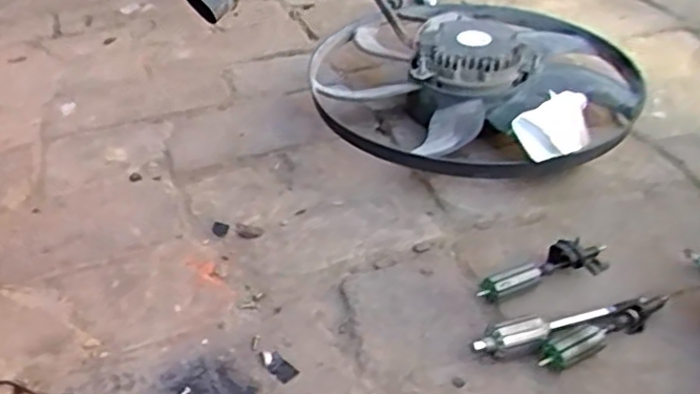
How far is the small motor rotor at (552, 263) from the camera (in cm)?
55.6
